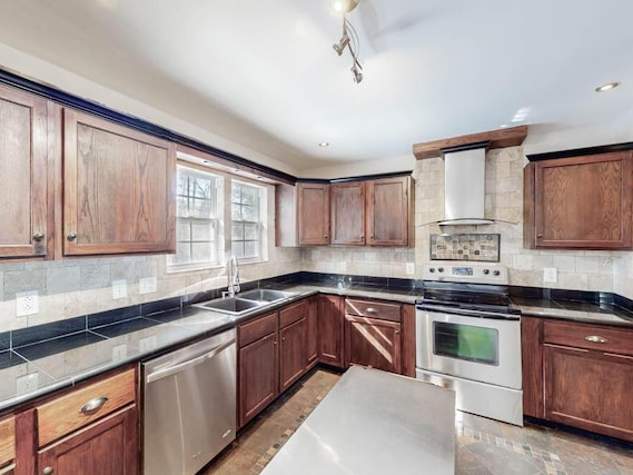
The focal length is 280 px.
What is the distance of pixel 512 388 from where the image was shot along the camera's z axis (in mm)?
2333

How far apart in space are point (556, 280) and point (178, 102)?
3.60 metres

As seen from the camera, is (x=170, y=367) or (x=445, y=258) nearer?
(x=170, y=367)

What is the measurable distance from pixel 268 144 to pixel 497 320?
2.65 meters

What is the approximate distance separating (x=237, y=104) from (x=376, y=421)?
209 centimetres

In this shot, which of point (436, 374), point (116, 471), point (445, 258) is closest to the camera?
point (116, 471)

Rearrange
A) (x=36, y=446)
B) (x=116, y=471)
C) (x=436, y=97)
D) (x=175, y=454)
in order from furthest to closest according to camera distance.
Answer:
1. (x=436, y=97)
2. (x=175, y=454)
3. (x=116, y=471)
4. (x=36, y=446)

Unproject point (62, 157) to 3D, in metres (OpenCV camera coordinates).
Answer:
(-1.23, -0.39, 1.32)

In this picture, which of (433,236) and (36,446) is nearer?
(36,446)

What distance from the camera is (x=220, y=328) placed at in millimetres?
1834

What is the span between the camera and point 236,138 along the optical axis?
2711 mm

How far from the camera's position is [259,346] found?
2.23 m

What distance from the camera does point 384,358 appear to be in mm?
2842

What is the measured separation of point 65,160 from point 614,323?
11.6 ft

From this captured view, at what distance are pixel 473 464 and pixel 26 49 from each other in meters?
3.62

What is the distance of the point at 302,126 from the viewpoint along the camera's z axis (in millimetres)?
2475

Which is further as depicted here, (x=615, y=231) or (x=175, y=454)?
(x=615, y=231)

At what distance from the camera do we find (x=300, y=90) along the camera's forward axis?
1.88m

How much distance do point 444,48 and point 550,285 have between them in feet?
8.02

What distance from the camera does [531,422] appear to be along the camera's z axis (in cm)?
235

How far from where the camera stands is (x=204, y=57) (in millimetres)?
1498

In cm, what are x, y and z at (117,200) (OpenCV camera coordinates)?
(-112, -21, 154)

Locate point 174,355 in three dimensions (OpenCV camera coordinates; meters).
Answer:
(-0.79, 0.65, 1.52)
